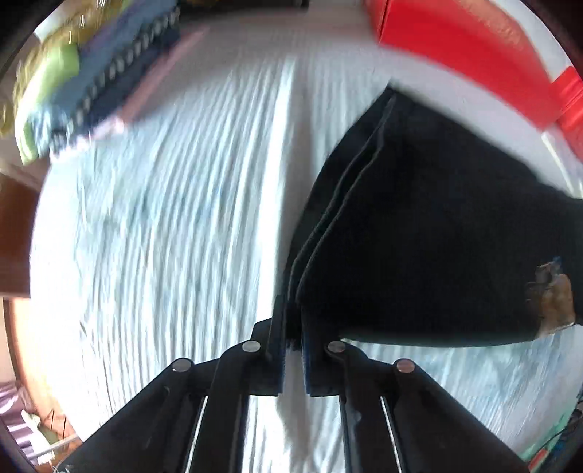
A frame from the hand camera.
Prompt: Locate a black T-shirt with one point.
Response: [437, 226]

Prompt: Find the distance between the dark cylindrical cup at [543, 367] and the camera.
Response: The camera can't see the dark cylindrical cup from here.

